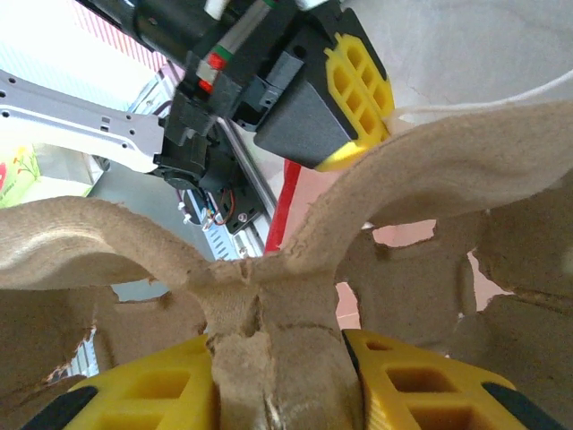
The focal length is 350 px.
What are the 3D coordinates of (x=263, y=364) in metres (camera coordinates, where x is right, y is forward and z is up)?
(-0.003, 0.061, -0.026)

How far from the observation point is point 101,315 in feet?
0.39

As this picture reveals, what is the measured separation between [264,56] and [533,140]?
9.1 centimetres

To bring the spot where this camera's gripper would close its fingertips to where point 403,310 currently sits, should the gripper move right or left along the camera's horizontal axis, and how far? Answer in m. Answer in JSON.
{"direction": "right", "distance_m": 0.039}

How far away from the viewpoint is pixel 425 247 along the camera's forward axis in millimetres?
118

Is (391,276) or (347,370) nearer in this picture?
(347,370)

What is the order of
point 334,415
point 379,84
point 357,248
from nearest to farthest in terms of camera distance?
1. point 334,415
2. point 357,248
3. point 379,84

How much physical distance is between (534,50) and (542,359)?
37.7 centimetres

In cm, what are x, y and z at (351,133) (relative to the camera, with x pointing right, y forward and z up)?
(3.0, 15.4, 3.6)

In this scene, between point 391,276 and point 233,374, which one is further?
point 391,276

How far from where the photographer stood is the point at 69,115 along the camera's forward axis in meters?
0.37

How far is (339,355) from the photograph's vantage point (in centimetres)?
6.6

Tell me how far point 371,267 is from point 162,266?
0.07 metres

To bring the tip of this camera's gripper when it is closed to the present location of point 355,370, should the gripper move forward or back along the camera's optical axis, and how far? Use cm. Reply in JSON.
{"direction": "back", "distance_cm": 2.4}

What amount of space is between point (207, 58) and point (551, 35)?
404 millimetres

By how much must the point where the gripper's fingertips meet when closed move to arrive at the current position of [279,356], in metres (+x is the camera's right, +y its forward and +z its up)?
(-0.002, -0.031, 0.011)

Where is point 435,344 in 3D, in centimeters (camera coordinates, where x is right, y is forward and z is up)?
(5.4, 12.3, -4.5)

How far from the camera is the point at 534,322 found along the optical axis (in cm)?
12.4

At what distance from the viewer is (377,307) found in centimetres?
11.4

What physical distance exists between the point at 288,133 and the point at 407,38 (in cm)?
36.7

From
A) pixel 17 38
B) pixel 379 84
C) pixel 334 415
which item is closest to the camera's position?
pixel 334 415

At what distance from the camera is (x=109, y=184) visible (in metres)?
0.75

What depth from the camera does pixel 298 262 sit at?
6.6cm

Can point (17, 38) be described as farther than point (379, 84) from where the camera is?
Yes

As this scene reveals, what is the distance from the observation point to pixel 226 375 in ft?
0.20

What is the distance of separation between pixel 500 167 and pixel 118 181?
2.517ft

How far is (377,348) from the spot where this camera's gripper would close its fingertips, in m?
0.03
